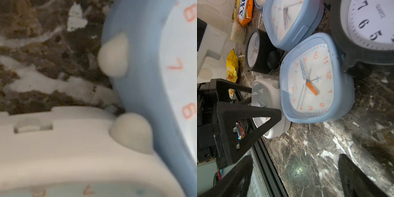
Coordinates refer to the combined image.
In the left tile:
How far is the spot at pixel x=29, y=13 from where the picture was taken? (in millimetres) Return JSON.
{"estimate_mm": 103}
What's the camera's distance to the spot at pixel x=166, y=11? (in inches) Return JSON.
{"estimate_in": 3.3}
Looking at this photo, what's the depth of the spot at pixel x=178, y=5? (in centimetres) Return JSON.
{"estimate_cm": 9.0}
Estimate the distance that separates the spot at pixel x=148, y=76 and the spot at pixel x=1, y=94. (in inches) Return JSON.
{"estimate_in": 2.3}
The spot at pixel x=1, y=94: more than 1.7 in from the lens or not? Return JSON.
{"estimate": true}
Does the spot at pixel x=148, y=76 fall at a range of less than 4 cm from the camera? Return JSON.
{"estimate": false}
